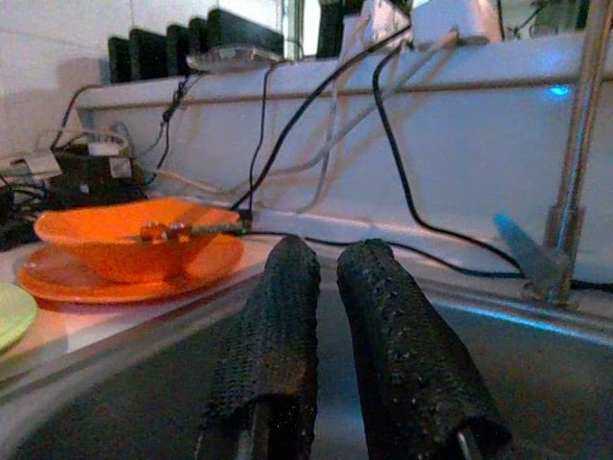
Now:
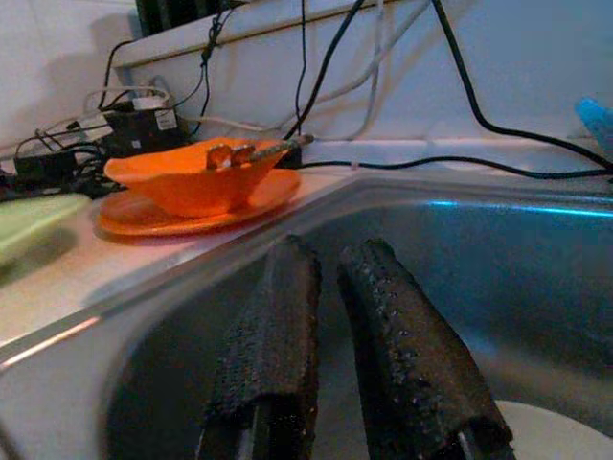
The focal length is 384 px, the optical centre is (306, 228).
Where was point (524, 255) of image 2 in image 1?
hidden
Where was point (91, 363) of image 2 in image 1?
out of view
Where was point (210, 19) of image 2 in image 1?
[177, 82]
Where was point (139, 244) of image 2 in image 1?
[61, 309]
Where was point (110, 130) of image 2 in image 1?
[59, 171]
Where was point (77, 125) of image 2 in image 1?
[23, 162]
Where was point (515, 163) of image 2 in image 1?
[446, 256]
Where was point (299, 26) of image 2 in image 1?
[261, 102]
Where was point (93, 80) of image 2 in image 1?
[51, 118]
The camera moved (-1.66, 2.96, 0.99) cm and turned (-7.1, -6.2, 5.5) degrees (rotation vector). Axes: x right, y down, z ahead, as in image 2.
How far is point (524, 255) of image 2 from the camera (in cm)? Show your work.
Same point in image 1: hidden, so can't triangulate
Estimated depth ≈ 32.1 cm
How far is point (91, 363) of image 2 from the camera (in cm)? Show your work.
Same point in image 1: out of view, so can't triangulate
Estimated depth ≈ 19.1 cm
